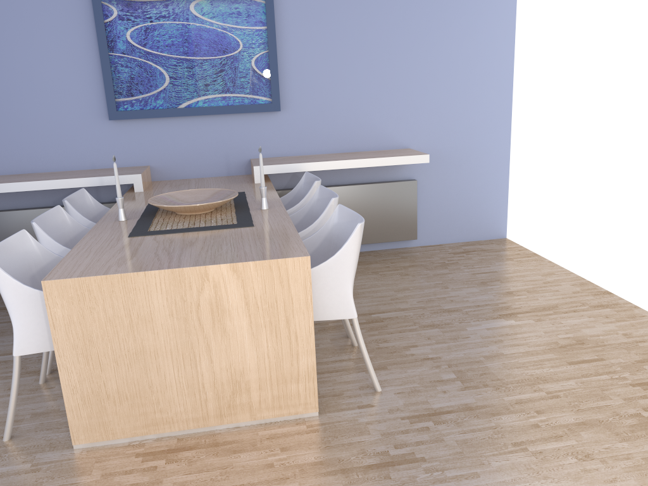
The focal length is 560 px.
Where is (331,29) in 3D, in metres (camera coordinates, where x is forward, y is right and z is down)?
(4.25, 0.06, -1.62)

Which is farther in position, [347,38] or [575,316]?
[347,38]

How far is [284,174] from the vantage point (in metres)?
4.47

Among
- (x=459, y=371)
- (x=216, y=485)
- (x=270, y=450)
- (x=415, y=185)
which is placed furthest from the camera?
(x=415, y=185)

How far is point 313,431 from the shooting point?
230 centimetres

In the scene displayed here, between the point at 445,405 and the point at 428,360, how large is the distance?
0.42 metres

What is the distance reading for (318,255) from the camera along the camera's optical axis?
9.37 feet

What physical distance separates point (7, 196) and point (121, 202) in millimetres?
1744

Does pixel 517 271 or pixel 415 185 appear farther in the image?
pixel 415 185

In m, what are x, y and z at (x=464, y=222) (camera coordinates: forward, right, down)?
(4.84, 1.21, -0.18)

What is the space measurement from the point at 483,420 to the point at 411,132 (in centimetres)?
277

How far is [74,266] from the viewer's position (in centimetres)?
222

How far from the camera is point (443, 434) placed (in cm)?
224

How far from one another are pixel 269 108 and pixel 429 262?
1708 mm

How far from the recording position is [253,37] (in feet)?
13.5

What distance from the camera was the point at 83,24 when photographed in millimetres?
3953

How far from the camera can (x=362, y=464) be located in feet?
6.85

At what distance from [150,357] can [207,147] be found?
2.42m

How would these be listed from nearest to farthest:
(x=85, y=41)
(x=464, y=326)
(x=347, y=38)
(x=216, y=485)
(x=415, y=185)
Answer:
(x=216, y=485)
(x=464, y=326)
(x=85, y=41)
(x=347, y=38)
(x=415, y=185)

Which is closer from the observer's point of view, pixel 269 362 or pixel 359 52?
pixel 269 362

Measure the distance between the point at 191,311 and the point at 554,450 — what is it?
4.86ft

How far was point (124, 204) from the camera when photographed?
3.43 metres

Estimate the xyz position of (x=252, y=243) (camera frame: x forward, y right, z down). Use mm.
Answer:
(2428, -308, 4)
